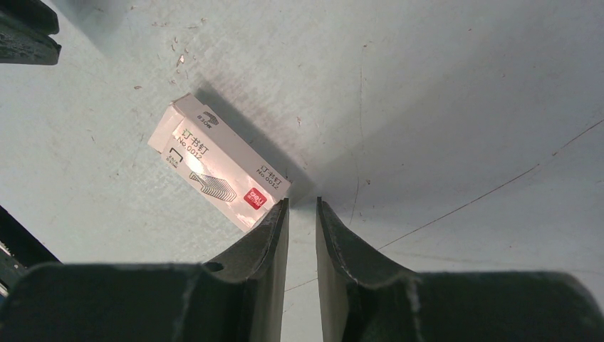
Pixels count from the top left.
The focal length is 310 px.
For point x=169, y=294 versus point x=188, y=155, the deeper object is point x=188, y=155.
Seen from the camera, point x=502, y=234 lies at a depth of 5 inches.
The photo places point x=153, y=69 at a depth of 6 inches.
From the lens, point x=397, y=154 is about 5 inches away.
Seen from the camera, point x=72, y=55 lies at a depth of 6 inches.
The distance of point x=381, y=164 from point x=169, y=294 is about 5 inches.
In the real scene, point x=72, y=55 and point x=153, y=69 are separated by 2 inches, point to point.
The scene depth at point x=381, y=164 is 5 inches.
